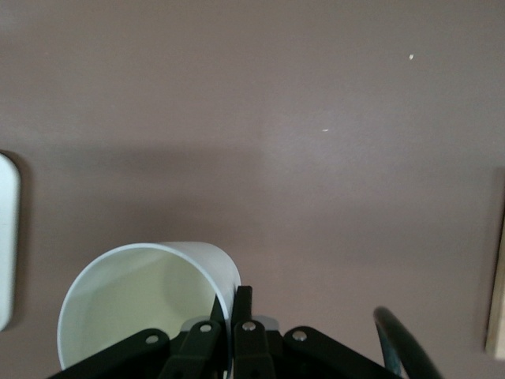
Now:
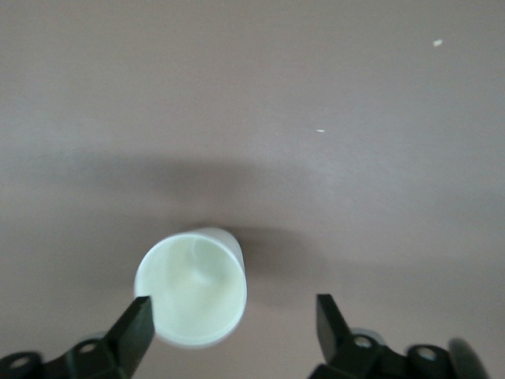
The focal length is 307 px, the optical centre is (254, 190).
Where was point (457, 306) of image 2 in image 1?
[436, 258]
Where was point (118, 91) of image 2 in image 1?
[162, 107]
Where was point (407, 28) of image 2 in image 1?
[391, 46]
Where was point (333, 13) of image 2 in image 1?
[333, 36]
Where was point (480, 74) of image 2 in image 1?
[446, 80]
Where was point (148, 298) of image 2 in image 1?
on the gripper
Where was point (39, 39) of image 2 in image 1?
[90, 67]
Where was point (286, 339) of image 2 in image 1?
[310, 295]
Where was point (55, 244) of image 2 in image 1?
[117, 237]
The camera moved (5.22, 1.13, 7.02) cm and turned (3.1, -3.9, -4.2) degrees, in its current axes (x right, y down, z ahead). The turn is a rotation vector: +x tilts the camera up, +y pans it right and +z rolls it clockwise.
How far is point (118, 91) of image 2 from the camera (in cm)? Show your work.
Match in image 1: (162, 107)
Lens distortion: small
With the camera's turn undone = (162, 107) rotated by (-3.1, 3.9, 4.2) degrees = (191, 120)
Shift in x = 191 - 118 = 73 px
Pixels from centre = 191 - 254 = -63 px
Depth = (focal length * move right - pixels from centre * move ahead) / shift = (307 * 5.22 - (-63) * 7.02) / 73 = (1602.54 - (-442.26)) / 73 = 2044.8 / 73 = 28.0 cm
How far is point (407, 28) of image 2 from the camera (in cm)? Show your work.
Match in image 1: (391, 46)
Lens distortion: small
With the camera's turn undone = (391, 46) rotated by (-3.1, 3.9, 4.2) degrees = (423, 72)
Shift in y = 72 - 28 = 44 px
Pixels from centre = 72 - 190 = -118 px
Depth = (focal length * move down - pixels from centre * move ahead) / shift = (307 * 1.13 - (-118) * 7.02) / 44 = (346.91 - (-828.36)) / 44 = 1175.27 / 44 = 26.7 cm
